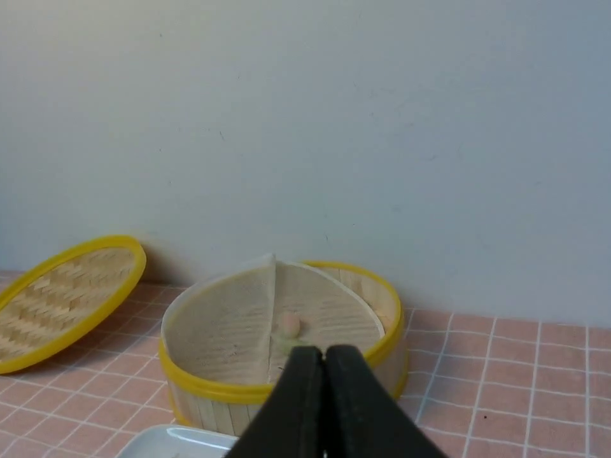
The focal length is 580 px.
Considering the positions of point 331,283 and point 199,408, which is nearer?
point 199,408

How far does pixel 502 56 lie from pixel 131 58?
17.66 inches

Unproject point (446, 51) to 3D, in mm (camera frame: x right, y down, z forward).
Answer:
(142, -179, 586)

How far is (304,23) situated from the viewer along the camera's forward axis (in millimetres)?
631

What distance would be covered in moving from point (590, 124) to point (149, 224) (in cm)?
58.6

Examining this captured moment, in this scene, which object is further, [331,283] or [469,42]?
[331,283]

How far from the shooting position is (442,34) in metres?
0.581

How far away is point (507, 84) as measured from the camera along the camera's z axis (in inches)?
22.66

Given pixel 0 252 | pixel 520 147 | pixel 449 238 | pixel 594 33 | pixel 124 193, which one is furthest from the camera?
pixel 0 252

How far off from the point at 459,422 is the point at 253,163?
1.278 feet

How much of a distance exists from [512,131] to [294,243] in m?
0.303

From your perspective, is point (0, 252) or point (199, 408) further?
point (0, 252)

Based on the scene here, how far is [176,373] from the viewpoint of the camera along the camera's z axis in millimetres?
548

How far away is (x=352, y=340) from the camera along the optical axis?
2.045ft

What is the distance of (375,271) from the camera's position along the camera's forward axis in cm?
72.7

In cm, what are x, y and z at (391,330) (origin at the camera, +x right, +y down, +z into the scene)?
(8.4, 9.9, 56.1)

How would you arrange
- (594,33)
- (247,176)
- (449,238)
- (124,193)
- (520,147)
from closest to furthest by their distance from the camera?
(594,33), (520,147), (449,238), (247,176), (124,193)

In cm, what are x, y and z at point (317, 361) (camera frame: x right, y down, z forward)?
(0.2, 2.4, 10.5)

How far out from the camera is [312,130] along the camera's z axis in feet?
2.234

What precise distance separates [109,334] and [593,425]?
0.583m

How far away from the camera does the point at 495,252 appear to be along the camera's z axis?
0.654 metres

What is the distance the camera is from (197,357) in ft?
2.033

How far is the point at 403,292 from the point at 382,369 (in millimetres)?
189
